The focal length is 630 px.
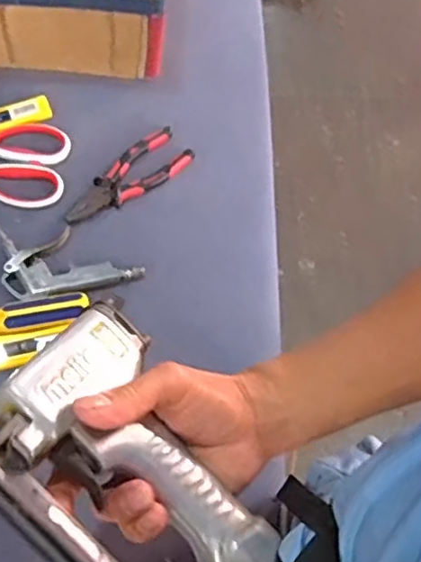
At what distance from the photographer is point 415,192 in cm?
159.9

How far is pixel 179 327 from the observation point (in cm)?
63.3

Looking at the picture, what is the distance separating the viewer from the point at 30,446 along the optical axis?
292mm

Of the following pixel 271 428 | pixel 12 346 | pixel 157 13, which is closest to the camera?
pixel 271 428

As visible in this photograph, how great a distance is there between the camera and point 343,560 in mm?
442

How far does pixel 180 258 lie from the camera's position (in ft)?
2.167

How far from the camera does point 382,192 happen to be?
1.596m

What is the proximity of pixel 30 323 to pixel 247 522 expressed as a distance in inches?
13.00

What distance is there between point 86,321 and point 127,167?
0.364 meters

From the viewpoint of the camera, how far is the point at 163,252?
65.8cm

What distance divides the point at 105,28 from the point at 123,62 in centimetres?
5.4

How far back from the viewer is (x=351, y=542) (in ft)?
1.423

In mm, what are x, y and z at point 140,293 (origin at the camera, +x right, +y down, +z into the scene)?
(-72, 13, 639)

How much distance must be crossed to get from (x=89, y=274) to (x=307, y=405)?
32.8 centimetres

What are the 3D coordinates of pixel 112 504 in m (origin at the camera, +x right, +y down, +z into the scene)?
(-0.051, 0.116, 0.321)

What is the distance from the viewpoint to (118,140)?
69.3cm

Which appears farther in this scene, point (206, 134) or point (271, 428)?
point (206, 134)

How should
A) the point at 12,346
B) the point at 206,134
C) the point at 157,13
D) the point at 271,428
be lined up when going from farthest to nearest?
the point at 206,134
the point at 157,13
the point at 12,346
the point at 271,428

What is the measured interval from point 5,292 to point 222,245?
23.1 centimetres

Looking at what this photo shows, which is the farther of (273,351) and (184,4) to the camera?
(184,4)

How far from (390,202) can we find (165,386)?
53.10 inches

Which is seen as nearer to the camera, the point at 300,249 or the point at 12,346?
the point at 12,346

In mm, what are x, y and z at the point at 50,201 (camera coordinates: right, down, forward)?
(-171, -84, 663)
